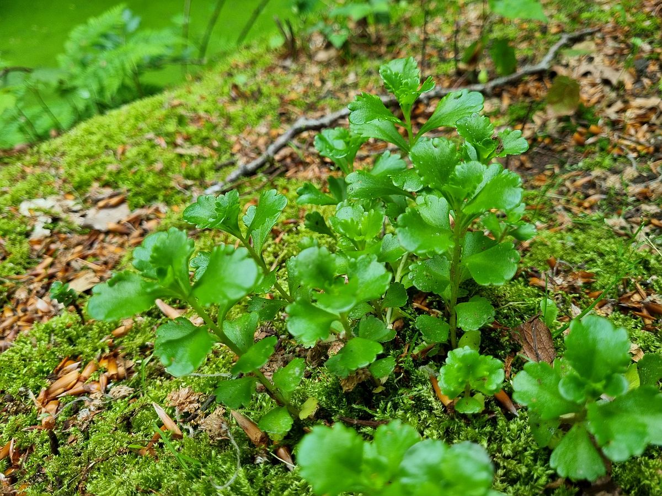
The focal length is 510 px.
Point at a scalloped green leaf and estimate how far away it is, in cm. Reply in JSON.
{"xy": [123, 297], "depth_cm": 17.6}
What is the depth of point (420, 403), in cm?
21.2
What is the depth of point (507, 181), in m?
0.179
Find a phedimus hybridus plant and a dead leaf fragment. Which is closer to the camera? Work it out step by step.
Phedimus hybridus plant: at (359, 263), depth: about 18.7 cm
Dead leaf fragment: at (535, 340), depth: about 22.1 cm
Comparison: 18.7 < 22.1
Answer: phedimus hybridus plant
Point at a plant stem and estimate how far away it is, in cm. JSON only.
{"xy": [454, 280], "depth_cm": 20.8}
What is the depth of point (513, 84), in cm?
38.8
